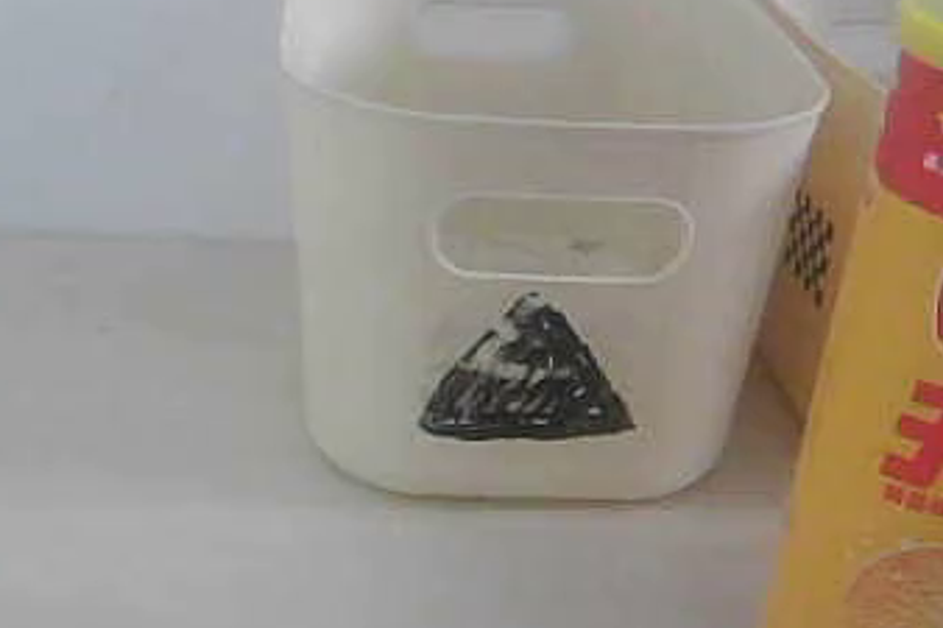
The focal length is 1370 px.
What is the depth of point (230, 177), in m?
0.641
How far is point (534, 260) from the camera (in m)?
0.446
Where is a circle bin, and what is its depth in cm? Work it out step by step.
Pixel: (551, 138)
Edges: (294, 213), (776, 228)
Size in pixels = sqrt((776 - 294)^2 + (228 - 213)^2) = 482 px
Actual size: about 14.9 cm
Depth = focal length * actual size / size in pixels = 1370 * 14.9 / 482 = 42.4 cm
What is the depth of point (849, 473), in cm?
29.1
